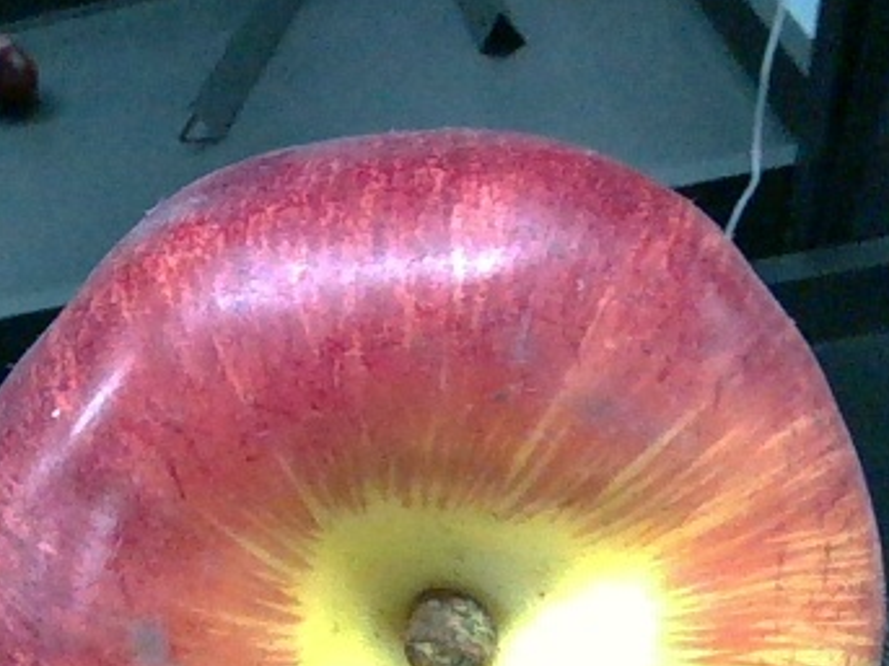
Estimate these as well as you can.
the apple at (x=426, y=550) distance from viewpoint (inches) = 3
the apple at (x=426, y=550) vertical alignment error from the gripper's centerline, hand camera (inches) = up by 1
